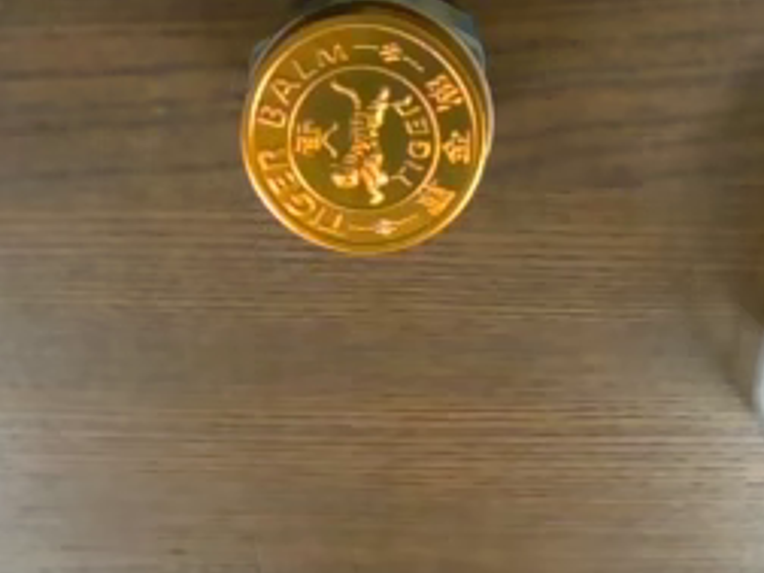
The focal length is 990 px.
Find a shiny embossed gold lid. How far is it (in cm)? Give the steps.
Position in the image: (365, 125)
Edges: (366, 1), (366, 253)
Apparent span = 253 - 1 = 252 px
Physical span ≈ 3.9 cm
Distance from the camera = focal length × physical span / apparent span = 990 × 3.9 / 252 = 15.3 cm
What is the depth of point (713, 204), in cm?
21.2
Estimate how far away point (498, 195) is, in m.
0.210
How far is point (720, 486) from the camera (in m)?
0.242
